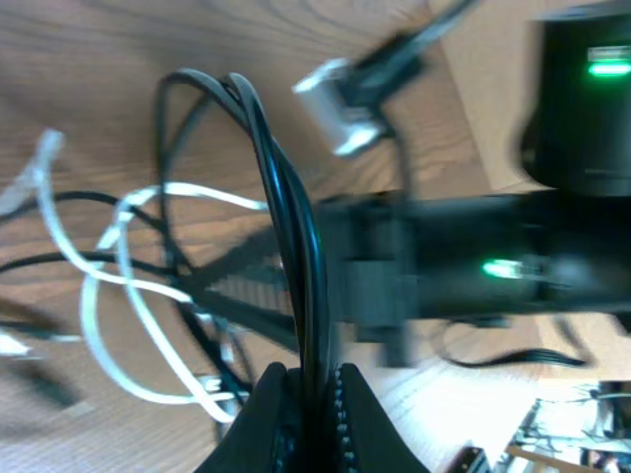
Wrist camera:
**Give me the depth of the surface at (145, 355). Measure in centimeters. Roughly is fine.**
That's 34 cm.

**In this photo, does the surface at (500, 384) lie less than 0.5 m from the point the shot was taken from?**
nope

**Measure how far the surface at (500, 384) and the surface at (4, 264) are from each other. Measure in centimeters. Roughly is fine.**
Somewhere around 72 cm.

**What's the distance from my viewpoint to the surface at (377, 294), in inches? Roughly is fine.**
Maybe 6 in.

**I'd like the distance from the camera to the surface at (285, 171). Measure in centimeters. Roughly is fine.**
It's 10 cm away.

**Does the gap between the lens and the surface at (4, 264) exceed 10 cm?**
yep

